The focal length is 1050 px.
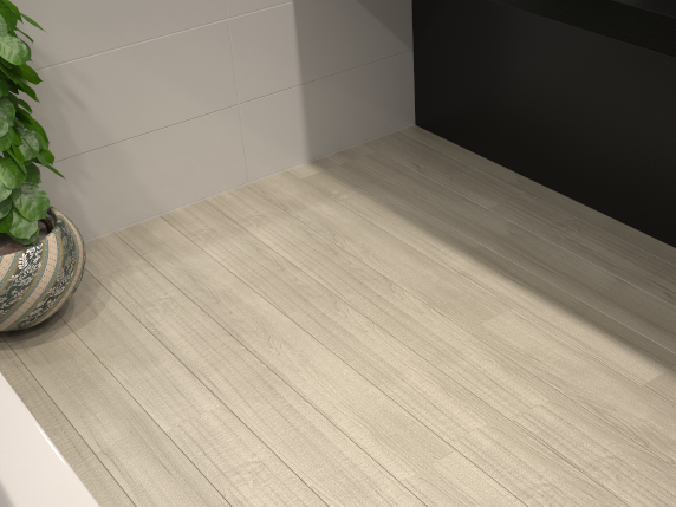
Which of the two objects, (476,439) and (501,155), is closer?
(476,439)

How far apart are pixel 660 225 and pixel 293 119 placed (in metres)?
1.24

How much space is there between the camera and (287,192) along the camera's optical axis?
11.3 feet

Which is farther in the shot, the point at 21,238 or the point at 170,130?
the point at 170,130

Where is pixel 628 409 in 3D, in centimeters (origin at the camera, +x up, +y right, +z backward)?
(-36, 66, -238)

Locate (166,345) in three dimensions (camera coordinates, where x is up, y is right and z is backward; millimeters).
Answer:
(-241, -448, -2728)

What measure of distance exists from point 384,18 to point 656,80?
107 centimetres

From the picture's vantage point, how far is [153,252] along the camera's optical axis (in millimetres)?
3158

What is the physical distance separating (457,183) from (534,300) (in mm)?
726

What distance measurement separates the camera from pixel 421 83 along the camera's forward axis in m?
3.73

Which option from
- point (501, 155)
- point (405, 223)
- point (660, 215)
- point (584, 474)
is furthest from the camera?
point (501, 155)

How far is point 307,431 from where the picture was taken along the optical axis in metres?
2.39

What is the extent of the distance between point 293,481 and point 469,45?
175 centimetres

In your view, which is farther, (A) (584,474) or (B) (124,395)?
(B) (124,395)

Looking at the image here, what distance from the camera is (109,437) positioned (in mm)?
2420

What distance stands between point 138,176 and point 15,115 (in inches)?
24.8

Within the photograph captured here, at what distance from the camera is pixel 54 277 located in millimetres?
2698

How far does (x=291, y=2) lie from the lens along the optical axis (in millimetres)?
3335

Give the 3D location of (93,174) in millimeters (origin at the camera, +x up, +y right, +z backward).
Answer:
(237, -733, -3164)

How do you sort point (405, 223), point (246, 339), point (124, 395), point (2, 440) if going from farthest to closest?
point (405, 223)
point (246, 339)
point (124, 395)
point (2, 440)

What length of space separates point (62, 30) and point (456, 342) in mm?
1390

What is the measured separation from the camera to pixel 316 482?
7.36 feet

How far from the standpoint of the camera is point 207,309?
287 centimetres
